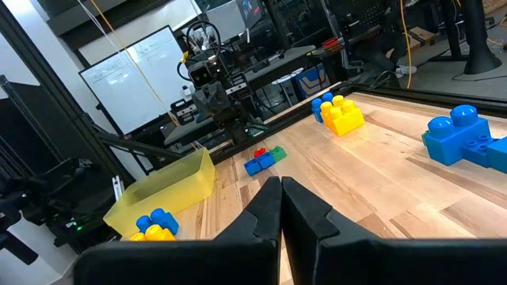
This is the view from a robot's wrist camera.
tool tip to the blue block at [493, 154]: 301 millimeters
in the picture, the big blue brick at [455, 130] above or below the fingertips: above
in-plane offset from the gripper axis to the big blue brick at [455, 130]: 234 millimeters right, 40 millimeters down
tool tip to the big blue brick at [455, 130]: 316 millimeters
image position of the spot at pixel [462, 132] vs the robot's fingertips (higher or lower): higher
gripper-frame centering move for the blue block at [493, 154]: 247 millimeters right, 54 millimeters down
